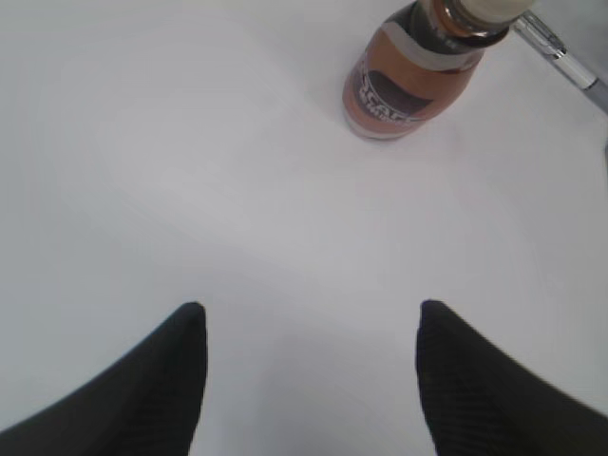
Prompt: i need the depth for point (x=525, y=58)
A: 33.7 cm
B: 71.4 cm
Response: A

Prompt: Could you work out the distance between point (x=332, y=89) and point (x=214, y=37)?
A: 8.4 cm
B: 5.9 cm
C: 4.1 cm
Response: A

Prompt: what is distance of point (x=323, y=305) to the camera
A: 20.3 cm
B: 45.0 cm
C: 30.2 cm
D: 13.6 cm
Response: C

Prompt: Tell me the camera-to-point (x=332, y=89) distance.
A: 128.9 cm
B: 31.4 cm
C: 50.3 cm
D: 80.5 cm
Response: B

